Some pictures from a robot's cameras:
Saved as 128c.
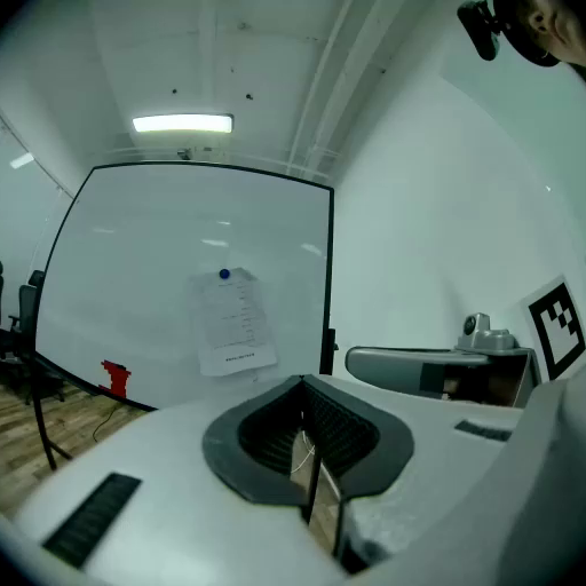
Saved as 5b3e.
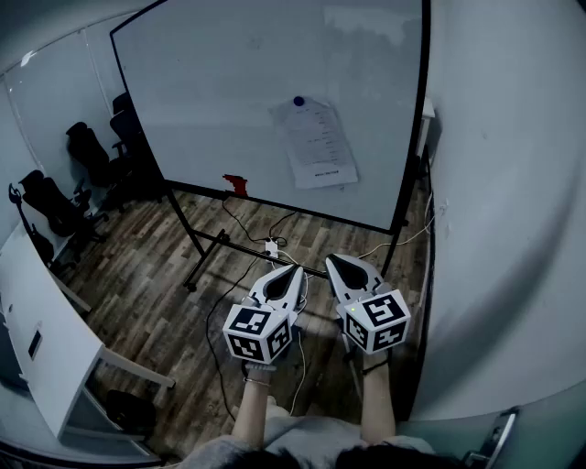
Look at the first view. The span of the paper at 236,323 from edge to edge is 21 centimetres.
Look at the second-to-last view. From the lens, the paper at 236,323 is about 47 centimetres away.
